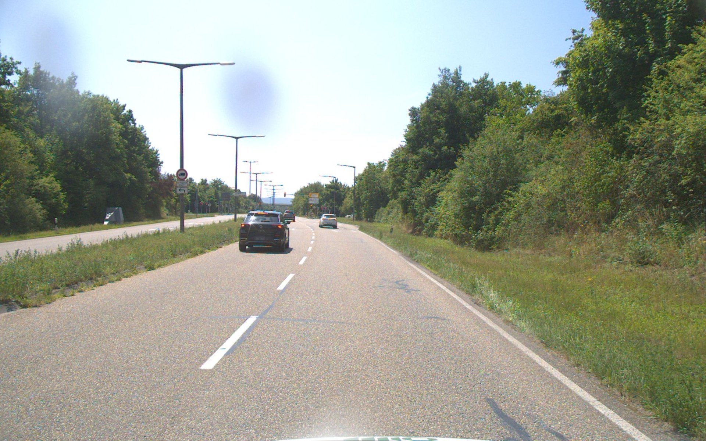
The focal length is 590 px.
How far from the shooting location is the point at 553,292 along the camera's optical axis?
12.3 m

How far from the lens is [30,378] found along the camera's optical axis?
5.56 meters

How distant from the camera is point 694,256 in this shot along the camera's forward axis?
13990mm

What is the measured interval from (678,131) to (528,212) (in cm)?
915

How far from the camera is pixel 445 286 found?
13559 millimetres

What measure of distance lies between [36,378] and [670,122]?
15007 mm

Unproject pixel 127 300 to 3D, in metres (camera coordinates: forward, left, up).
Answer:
(10.31, 4.02, -1.38)

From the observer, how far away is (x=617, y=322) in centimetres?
864

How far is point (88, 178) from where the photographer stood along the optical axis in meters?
52.9

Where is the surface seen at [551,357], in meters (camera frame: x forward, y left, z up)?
(6.65, -2.16, -1.50)

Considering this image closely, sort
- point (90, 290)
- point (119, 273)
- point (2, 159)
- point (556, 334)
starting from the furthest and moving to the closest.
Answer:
point (2, 159)
point (119, 273)
point (90, 290)
point (556, 334)

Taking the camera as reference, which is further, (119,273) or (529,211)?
(529,211)

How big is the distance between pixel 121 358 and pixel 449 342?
12.5 ft

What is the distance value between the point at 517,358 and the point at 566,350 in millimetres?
612

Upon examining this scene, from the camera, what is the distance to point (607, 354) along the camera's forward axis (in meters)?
6.08

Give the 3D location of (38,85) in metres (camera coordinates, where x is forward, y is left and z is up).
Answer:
(53.41, 28.83, 11.24)

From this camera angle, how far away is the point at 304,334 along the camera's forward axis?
7.67m

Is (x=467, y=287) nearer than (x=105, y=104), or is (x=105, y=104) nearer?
(x=467, y=287)

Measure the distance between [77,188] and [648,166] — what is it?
46.8m

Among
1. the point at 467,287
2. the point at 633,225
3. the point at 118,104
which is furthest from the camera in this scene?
the point at 118,104

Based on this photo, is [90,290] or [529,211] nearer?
[90,290]

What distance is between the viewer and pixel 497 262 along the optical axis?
831 inches

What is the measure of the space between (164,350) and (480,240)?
2342cm
